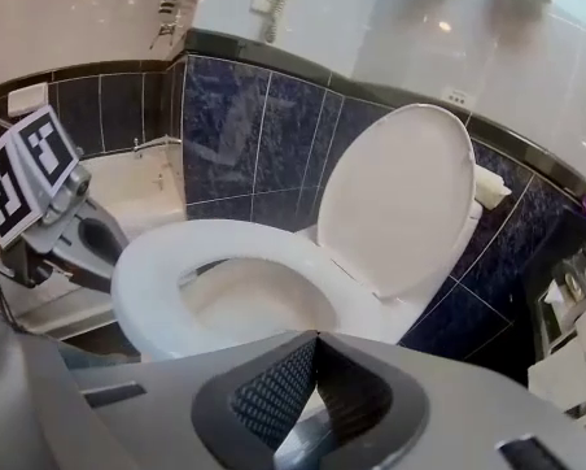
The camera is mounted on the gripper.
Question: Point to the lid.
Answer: (403, 200)

